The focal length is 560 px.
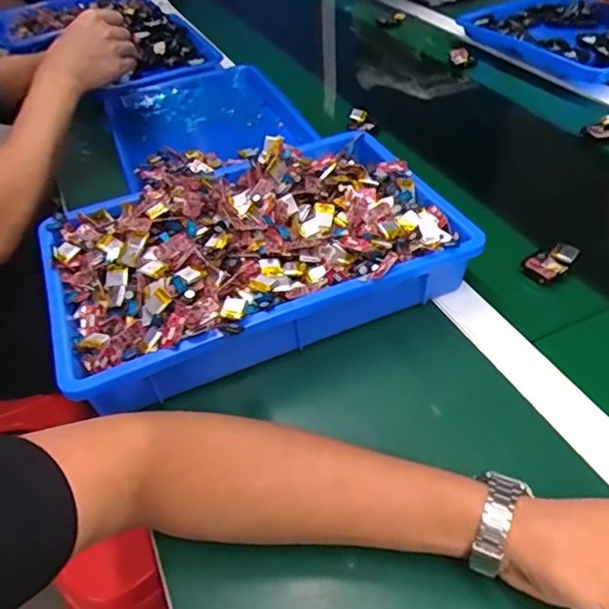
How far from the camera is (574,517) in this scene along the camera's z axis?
304 millimetres

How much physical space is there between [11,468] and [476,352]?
33.4 centimetres

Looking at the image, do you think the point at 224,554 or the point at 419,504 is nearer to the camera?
the point at 419,504

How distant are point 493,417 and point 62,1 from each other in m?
1.258

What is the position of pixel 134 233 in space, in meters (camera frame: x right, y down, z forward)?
(-0.149, -0.063, 0.495)

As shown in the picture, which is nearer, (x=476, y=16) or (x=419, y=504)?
(x=419, y=504)

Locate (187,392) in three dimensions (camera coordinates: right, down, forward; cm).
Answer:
(-9.8, 7.3, 47.0)

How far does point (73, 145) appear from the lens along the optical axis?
2.649ft

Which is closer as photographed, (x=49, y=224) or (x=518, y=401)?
(x=518, y=401)

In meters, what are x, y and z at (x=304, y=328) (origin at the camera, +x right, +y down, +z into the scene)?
(0.000, 0.020, 0.471)

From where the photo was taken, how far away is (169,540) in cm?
37.2

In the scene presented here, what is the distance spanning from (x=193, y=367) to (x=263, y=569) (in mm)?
158

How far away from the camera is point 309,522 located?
0.341 m

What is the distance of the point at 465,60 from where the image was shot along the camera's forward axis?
892mm

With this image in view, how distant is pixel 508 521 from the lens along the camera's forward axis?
1.024ft

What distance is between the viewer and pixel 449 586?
346mm

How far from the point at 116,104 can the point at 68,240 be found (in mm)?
398

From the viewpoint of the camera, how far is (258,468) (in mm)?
340

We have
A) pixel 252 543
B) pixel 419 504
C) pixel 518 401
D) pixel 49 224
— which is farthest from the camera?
pixel 49 224

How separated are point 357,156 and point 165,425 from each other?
0.393 metres

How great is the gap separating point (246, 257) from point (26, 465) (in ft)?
0.796

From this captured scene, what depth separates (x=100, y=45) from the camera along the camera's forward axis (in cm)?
69.3

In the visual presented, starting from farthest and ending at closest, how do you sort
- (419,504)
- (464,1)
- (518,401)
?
(464,1)
(518,401)
(419,504)
